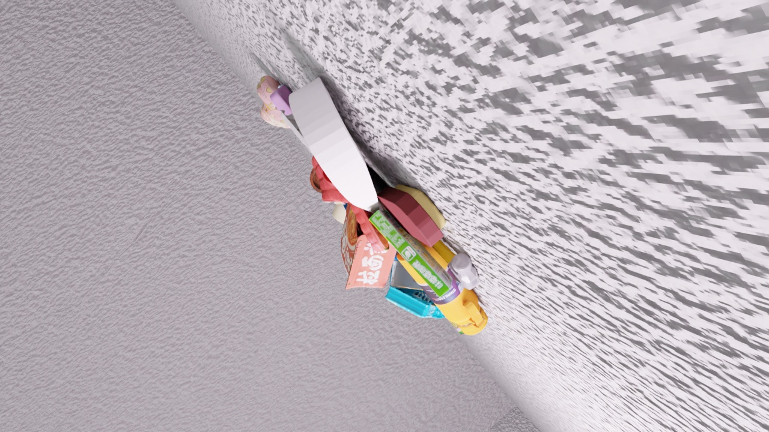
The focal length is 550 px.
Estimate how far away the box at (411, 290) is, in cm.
117.9
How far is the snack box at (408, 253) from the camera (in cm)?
92.2
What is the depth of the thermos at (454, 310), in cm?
106.2
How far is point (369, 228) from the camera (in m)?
1.366
